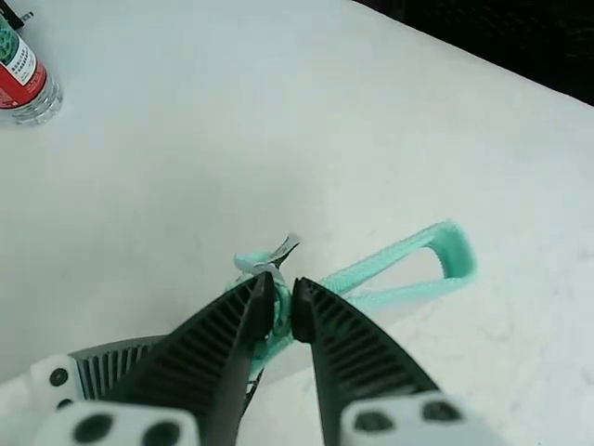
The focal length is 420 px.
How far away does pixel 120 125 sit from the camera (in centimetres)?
41.2

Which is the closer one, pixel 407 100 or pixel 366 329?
pixel 366 329

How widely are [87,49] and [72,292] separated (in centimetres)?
25.9

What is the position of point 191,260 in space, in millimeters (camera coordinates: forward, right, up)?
(365, -98, -32)

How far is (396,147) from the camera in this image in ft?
1.29

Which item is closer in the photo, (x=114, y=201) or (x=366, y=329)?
(x=366, y=329)

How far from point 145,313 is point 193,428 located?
12.04 inches

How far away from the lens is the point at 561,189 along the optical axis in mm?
376

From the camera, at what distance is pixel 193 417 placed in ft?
0.24

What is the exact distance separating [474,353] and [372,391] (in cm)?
28.5

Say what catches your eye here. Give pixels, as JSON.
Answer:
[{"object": "mint loop strap", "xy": [447, 255]}]

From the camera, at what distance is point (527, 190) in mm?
377

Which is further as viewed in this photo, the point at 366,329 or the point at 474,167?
the point at 474,167

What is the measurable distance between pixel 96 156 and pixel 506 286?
388mm

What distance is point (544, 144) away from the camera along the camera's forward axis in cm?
39.0

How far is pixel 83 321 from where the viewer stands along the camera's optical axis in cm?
35.1

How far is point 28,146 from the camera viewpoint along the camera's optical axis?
0.41 m

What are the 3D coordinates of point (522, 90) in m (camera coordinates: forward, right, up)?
(0.410, 0.213, 0.129)
